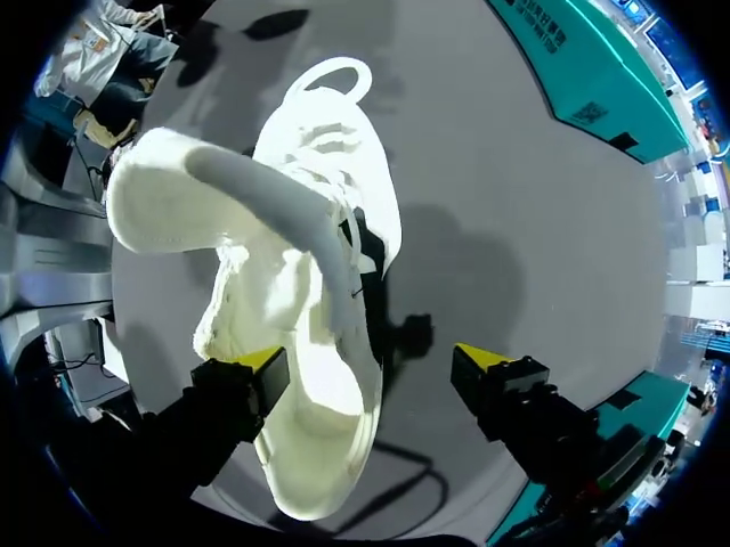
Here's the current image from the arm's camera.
3D distance between the point at (467, 197) and the point at (416, 138) (inches)	2.8
the point at (534, 234) depth (inches)	7.6
depth of the point at (500, 293) (inches)	7.5
camera range to the point at (201, 277) (inches)	7.8
the point at (416, 138) depth estimate (inches)	7.8
